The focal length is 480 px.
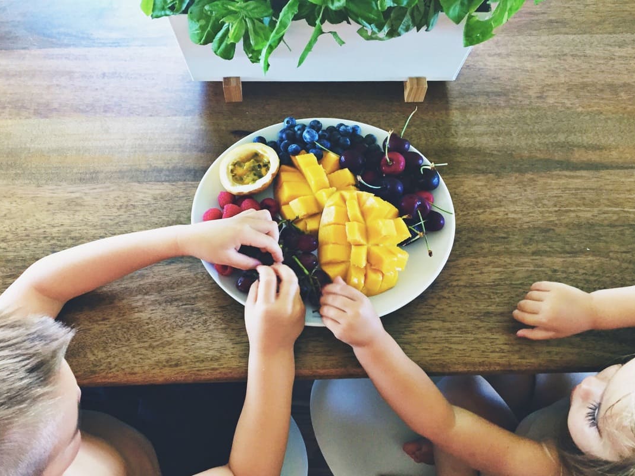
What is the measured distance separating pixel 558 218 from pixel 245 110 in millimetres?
618

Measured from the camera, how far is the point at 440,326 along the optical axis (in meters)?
0.76

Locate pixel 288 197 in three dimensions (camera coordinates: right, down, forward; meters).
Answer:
(-0.05, -0.07, 0.81)

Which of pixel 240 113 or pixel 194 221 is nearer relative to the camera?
pixel 194 221

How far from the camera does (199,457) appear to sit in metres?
0.86

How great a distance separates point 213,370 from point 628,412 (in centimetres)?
57

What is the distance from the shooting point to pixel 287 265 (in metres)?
0.78

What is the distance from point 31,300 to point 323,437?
0.54m

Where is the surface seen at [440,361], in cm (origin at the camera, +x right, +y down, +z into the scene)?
(19, 19, 73)

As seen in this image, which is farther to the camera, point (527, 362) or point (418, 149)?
point (418, 149)

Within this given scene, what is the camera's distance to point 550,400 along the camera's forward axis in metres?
0.97

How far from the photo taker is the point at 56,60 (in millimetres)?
987

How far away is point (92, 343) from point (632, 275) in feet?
2.89

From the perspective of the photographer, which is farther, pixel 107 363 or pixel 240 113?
pixel 240 113

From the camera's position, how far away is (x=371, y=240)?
0.76 m

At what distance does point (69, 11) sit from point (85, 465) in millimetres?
906

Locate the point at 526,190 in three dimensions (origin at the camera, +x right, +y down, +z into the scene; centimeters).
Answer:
(38, -9, 88)

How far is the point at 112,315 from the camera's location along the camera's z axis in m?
0.76

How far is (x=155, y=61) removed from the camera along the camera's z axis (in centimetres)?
99

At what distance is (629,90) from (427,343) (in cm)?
70

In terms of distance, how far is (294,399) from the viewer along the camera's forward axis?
1.36 metres
